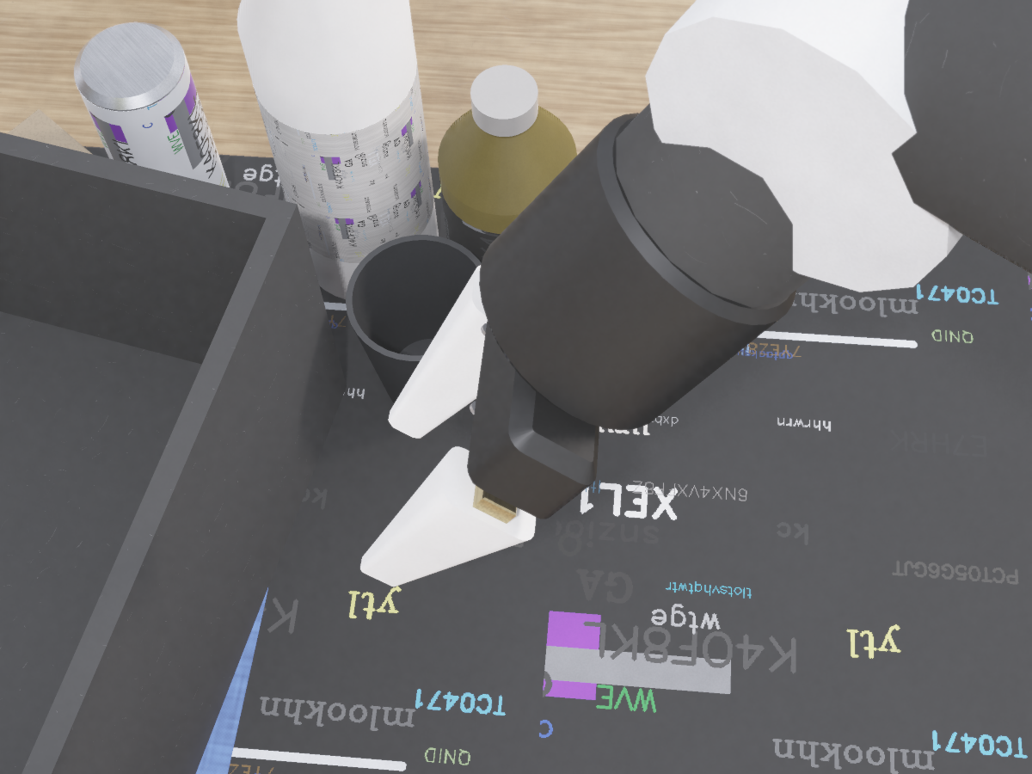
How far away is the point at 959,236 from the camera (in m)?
0.35

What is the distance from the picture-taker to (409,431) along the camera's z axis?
0.54m

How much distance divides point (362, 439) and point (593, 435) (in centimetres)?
35.5

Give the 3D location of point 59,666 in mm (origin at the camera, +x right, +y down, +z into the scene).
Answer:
(-218, 133, 722)

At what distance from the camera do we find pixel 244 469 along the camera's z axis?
0.66 metres

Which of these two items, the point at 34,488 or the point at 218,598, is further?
the point at 34,488

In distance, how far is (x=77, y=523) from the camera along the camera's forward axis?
0.76 m

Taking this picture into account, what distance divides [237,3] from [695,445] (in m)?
1.21

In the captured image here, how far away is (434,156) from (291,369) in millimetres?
1028

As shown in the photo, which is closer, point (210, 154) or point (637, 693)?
point (637, 693)

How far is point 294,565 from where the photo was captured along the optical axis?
0.75 metres

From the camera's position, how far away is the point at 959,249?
0.82m

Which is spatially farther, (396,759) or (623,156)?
(396,759)

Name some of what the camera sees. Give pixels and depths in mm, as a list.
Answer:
- can [147,101]: 713 mm

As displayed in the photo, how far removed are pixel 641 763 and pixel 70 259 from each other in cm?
36.0

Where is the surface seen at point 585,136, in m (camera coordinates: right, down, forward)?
(0.077, -0.281, 1.694)

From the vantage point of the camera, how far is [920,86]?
1.042ft

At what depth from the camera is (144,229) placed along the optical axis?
67.7 centimetres
